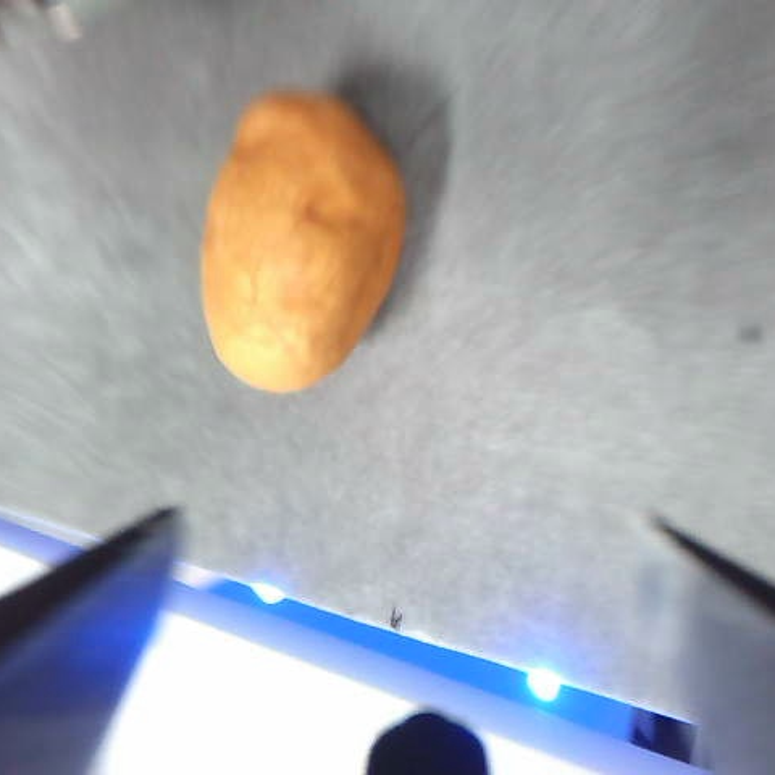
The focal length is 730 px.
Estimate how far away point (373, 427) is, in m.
0.27
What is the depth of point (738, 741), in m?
0.10
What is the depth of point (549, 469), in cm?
24.6
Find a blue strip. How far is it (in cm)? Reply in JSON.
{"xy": [380, 640], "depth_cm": 28.9}
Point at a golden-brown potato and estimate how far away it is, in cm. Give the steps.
Location: (304, 239)
Edge pixels: (281, 393), (324, 93)
Apparent size = sqrt((324 - 281)^2 + (393 - 93)^2) = 303 px
Actual size ≈ 9.3 cm
Distance = focal length * actual size / apparent size = 730 * 9.3 / 303 = 22.4 cm
